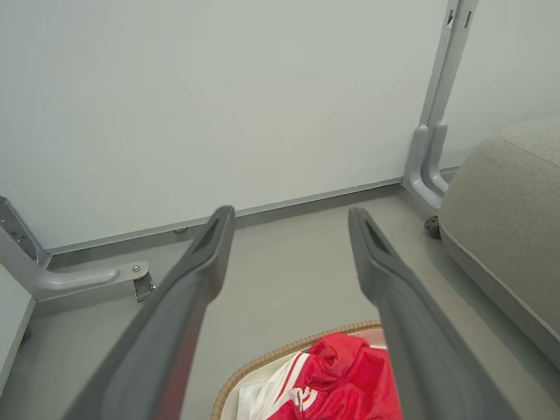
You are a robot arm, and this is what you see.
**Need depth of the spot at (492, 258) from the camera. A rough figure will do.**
Somewhere near 502 millimetres.

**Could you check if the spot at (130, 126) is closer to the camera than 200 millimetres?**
no

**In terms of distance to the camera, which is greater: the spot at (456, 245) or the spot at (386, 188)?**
That would be the spot at (386, 188).

